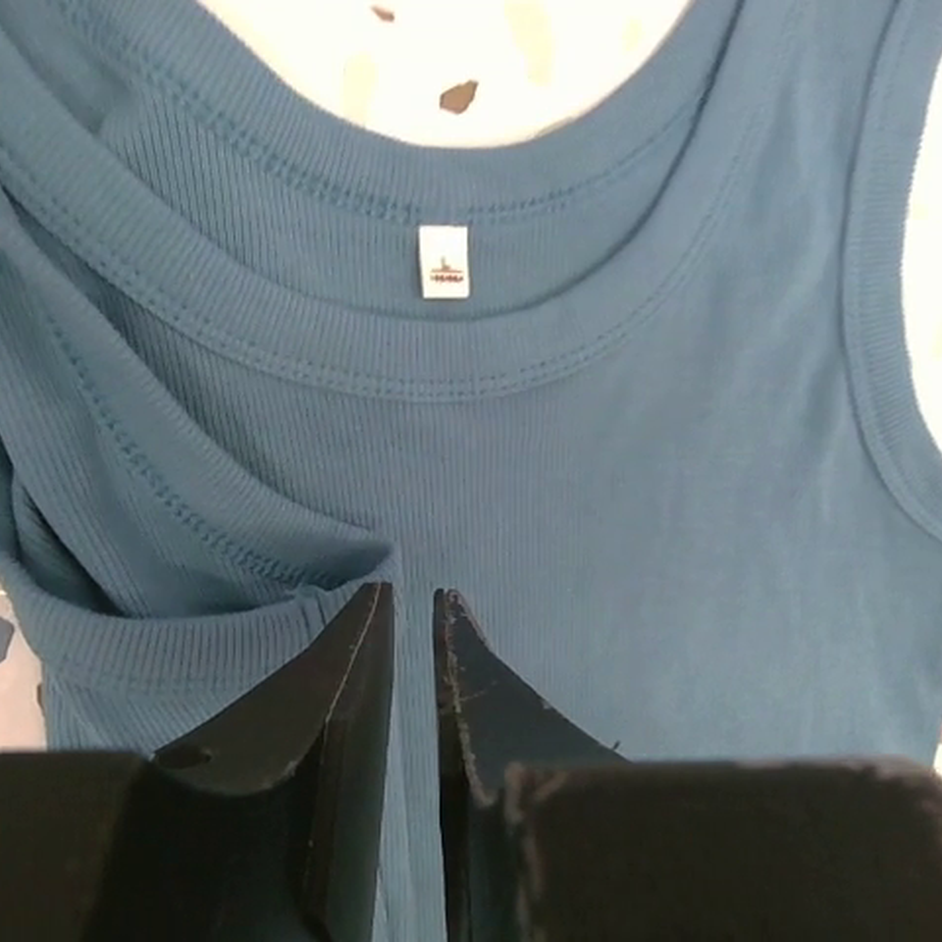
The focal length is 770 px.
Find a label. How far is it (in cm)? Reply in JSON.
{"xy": [444, 244], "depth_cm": 17.8}
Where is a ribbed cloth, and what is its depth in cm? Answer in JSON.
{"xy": [658, 450], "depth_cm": 20.8}
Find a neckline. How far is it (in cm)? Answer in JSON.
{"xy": [326, 344], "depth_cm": 17.3}
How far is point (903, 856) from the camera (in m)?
0.031
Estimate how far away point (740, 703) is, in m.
0.235
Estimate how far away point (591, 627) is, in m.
0.212
